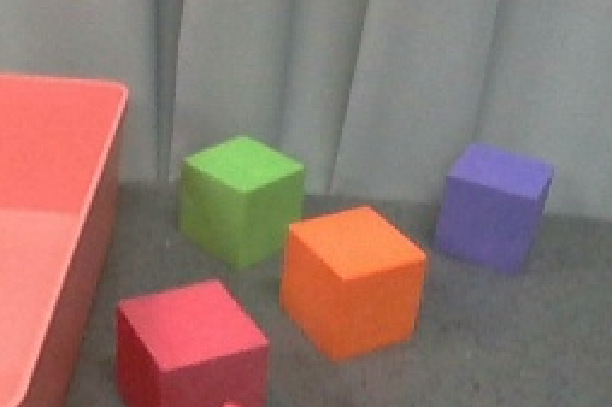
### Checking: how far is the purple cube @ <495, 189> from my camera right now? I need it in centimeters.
The depth is 63.8 centimeters.

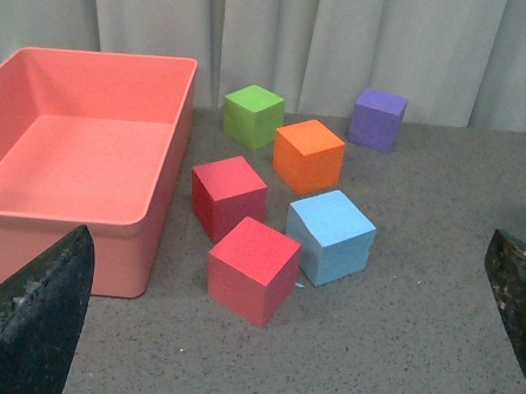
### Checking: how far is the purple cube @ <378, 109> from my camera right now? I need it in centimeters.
The depth is 63.2 centimeters.

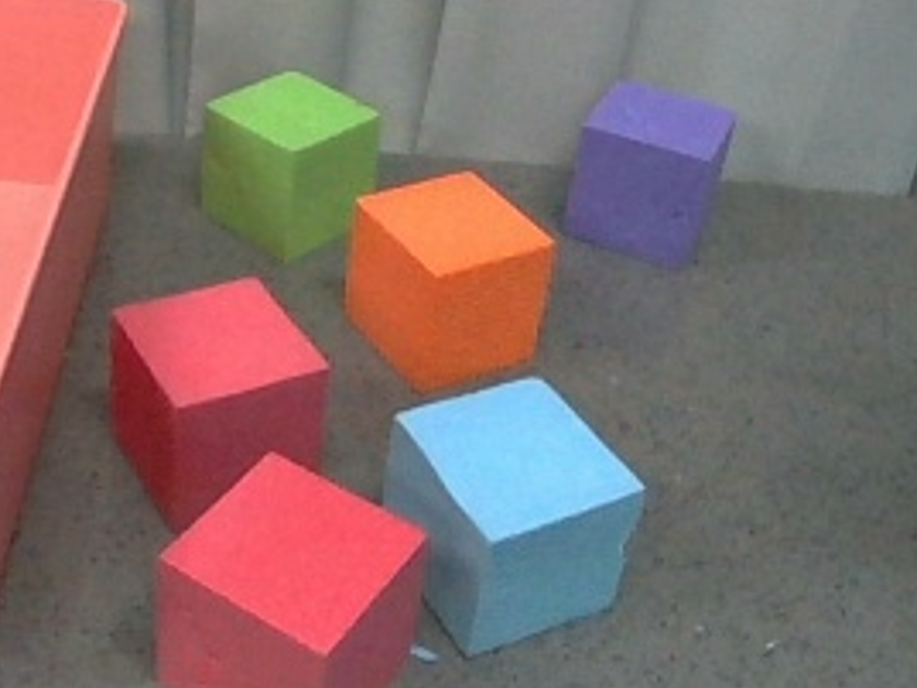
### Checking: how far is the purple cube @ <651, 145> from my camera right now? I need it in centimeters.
The depth is 63.3 centimeters.

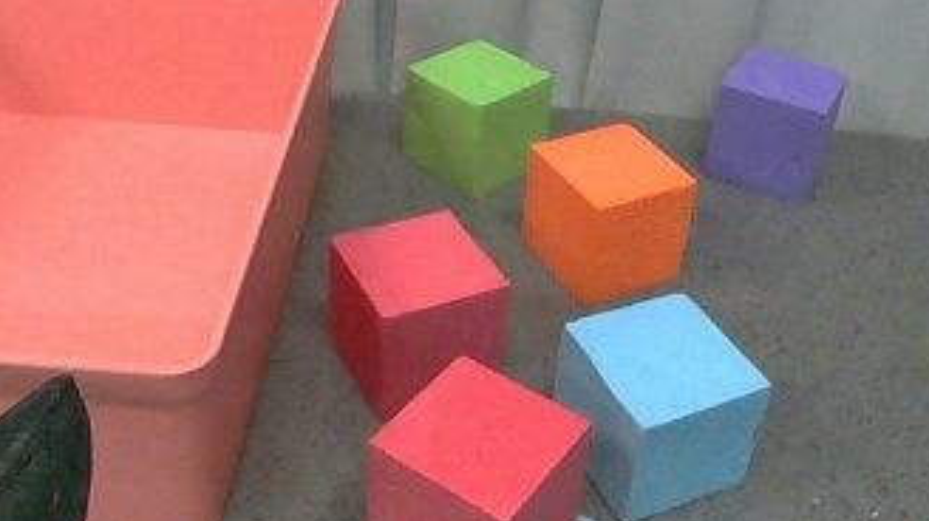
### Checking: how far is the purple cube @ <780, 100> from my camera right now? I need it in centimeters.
The depth is 63.4 centimeters.

